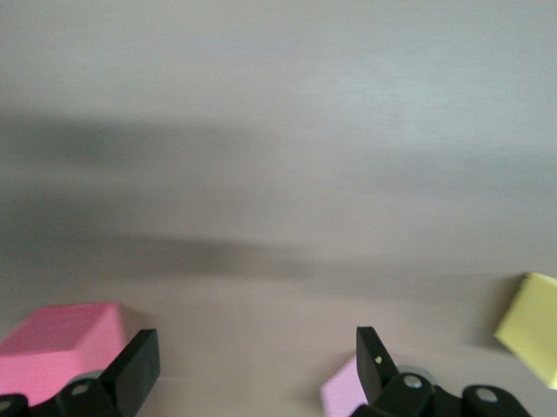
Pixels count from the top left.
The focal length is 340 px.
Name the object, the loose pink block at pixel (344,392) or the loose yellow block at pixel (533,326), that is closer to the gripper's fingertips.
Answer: the loose pink block
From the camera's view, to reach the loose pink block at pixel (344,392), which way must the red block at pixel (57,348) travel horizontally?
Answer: right
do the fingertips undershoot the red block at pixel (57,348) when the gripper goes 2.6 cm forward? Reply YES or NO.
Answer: YES
